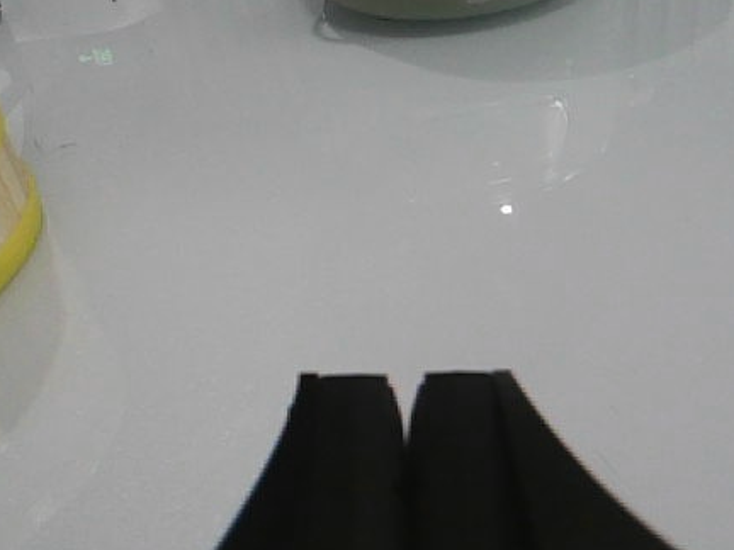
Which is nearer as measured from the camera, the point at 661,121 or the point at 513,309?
the point at 513,309

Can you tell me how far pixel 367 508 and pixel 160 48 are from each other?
0.601 meters

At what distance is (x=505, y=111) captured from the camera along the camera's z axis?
18.89 inches

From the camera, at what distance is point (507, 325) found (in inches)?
13.43

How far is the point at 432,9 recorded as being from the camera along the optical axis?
554 millimetres

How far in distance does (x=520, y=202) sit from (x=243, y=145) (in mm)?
179

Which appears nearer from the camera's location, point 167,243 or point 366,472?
point 366,472

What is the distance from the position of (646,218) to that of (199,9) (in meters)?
0.452

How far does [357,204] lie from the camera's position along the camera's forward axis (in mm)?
427

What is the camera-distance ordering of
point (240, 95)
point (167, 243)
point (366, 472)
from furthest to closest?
point (240, 95), point (167, 243), point (366, 472)

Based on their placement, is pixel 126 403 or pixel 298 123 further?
pixel 298 123

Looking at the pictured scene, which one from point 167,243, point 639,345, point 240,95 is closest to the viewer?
point 639,345

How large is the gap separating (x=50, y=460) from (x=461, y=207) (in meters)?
0.211

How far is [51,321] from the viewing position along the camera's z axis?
0.393 metres

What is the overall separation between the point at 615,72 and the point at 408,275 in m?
0.219

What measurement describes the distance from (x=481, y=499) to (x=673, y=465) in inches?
8.38

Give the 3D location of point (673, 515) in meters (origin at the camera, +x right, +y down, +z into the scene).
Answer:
(0.096, 0.075, 0.268)

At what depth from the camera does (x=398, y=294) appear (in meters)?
0.366

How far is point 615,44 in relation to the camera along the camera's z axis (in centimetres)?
52.6

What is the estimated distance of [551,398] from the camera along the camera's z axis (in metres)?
0.310

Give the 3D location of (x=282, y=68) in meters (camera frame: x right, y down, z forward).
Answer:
(-0.058, -0.143, 0.573)

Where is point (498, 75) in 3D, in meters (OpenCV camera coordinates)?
(0.083, -0.126, 0.518)

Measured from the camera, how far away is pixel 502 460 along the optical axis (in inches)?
3.81
